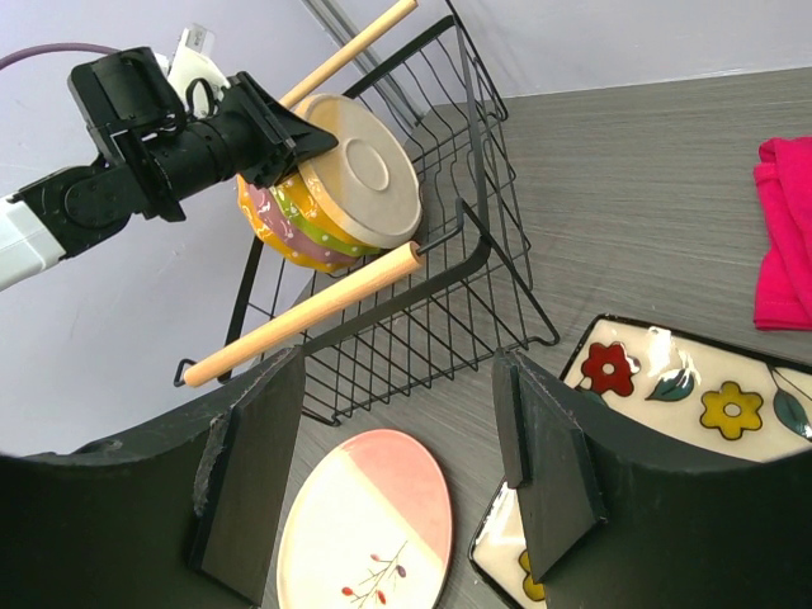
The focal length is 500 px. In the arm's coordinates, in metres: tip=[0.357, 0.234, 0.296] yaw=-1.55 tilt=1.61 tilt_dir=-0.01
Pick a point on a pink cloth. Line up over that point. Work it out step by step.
Pink cloth: pixel (782, 174)
Going straight down, the gripper lands at: (658, 572)
Error right in the image ≈ 0.182 m
Error up in the image ≈ 0.239 m
Image right, in the arm's axes = (cos(yaw), sin(yaw)) = (cos(-1.55), sin(-1.55)) = (0.021, -1.000)
Image up, in the arm's axes = (-sin(yaw), cos(yaw)) = (1.000, 0.021)
Move = error right · image right + error up · image up = 0.182 · (0.021, -1.000) + 0.239 · (1.000, 0.021) = (0.243, -0.177) m
New position = tip + move = (0.357, 0.234) + (0.243, -0.177) = (0.600, 0.057) m
Length of the move = √(0.243² + (-0.177)²) = 0.301 m
Already lined up (within 0.02 m)? 0.301 ≥ 0.02, so no
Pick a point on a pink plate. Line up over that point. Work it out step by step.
Pink plate: pixel (364, 544)
Going straight down, the gripper lands at: (658, 572)
Error right in the image ≈ -0.244 m
Error up in the image ≈ 0.060 m
Image right, in the arm's axes = (cos(yaw), sin(yaw)) = (cos(-1.55), sin(-1.55)) = (0.021, -1.000)
Image up, in the arm's axes = (-sin(yaw), cos(yaw)) = (1.000, 0.021)
Move = error right · image right + error up · image up = -0.244 · (0.021, -1.000) + 0.060 · (1.000, 0.021) = (0.055, 0.245) m
New position = tip + move = (0.357, 0.234) + (0.055, 0.245) = (0.412, 0.479) m
Length of the move = √(0.055² + 0.245²) = 0.251 m
Already lined up (within 0.02 m)? 0.251 ≥ 0.02, so no
